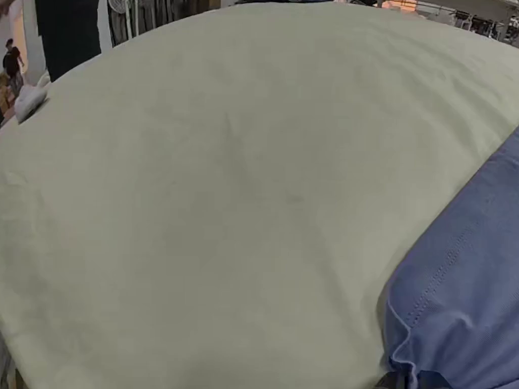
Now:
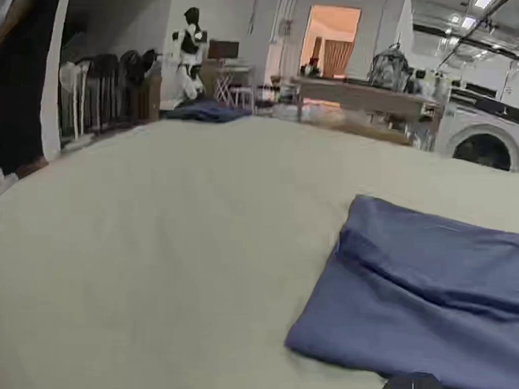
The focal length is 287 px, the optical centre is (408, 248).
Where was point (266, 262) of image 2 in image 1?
[393, 90]
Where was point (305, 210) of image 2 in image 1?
[424, 61]
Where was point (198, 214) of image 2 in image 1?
[301, 52]
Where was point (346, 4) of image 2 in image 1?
out of view
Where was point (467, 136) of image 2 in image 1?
out of view
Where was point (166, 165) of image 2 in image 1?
[252, 26]
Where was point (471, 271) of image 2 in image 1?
out of view
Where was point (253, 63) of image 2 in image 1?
out of view
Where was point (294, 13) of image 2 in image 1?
out of view
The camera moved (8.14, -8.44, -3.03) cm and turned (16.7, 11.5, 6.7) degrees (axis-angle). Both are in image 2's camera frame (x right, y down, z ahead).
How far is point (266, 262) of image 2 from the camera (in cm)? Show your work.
Same point in image 1: (393, 90)
Lens distortion: too large to triangulate
Estimated depth ≈ 30.0 cm
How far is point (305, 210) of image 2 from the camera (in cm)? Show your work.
Same point in image 1: (424, 61)
Lens distortion: too large to triangulate
Estimated depth ≈ 41.6 cm
